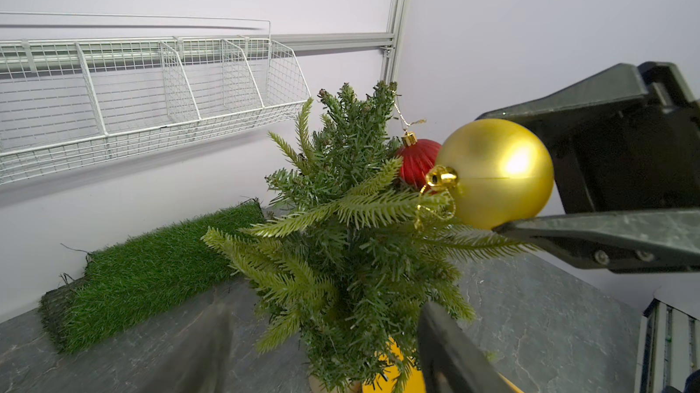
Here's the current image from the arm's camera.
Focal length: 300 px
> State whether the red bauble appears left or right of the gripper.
right
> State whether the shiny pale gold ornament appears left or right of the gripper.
right
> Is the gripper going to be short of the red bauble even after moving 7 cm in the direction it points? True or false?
true
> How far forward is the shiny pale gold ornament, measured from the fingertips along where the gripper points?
approximately 5.4 cm
